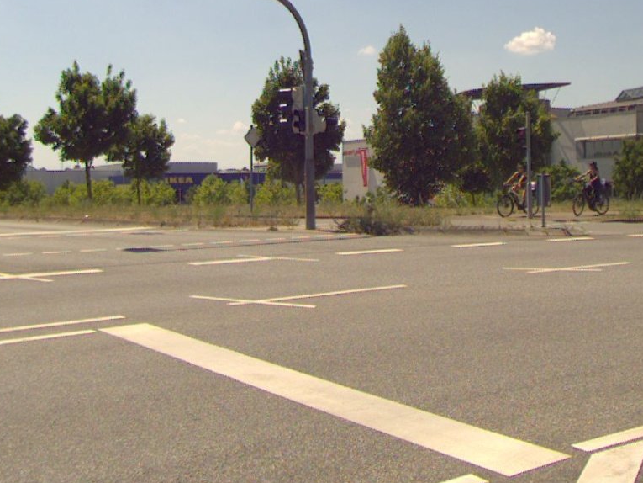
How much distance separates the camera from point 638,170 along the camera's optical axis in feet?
187

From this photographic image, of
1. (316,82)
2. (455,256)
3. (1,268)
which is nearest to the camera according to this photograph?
(1,268)

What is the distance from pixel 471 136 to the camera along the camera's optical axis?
4652 cm

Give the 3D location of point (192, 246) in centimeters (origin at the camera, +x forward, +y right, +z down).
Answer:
(1428, -223, 7)

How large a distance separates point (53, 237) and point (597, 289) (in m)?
10.1

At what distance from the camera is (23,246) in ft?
45.5

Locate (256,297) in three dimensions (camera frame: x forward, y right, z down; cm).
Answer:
(907, -71, 58)

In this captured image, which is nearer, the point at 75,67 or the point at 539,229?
the point at 539,229

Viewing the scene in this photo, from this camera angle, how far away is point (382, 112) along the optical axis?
38941mm

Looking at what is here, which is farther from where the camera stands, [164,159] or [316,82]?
[164,159]

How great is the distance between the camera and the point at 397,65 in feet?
130

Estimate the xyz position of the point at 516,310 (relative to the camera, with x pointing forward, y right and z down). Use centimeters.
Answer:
(872, 200, 68)

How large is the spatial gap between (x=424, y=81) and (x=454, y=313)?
101ft

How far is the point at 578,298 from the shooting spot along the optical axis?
9.51 meters

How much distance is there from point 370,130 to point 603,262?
26.2 metres

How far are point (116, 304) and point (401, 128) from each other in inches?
1231

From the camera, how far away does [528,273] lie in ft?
38.9

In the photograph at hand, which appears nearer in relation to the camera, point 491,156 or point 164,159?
point 491,156

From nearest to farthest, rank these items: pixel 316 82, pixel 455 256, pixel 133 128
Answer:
pixel 455 256 → pixel 316 82 → pixel 133 128

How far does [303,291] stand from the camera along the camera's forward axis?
31.1 feet

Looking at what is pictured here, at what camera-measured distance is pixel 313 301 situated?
348 inches

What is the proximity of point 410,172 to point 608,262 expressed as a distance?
26.2 meters

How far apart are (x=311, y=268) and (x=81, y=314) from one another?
4.41 metres
